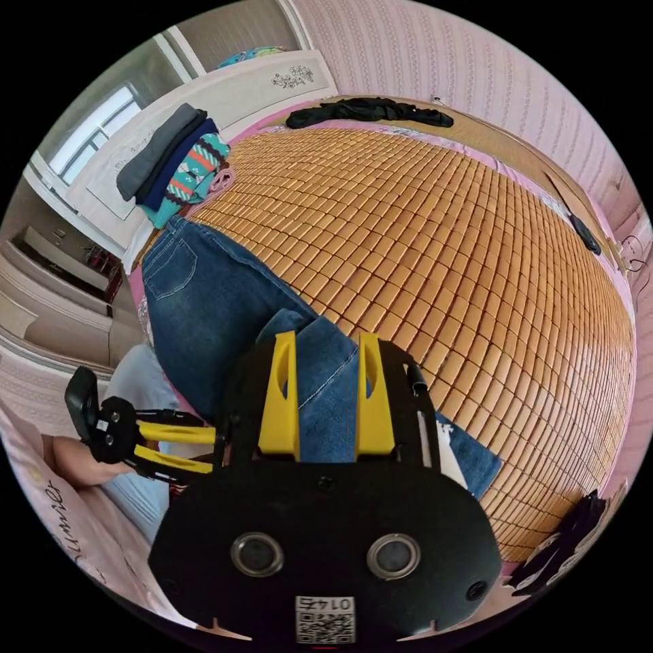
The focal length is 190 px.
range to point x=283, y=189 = 339 mm.
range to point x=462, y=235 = 233 mm.
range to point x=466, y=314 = 202 mm.
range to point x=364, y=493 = 41 mm.
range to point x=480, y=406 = 167 mm.
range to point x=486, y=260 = 214 mm.
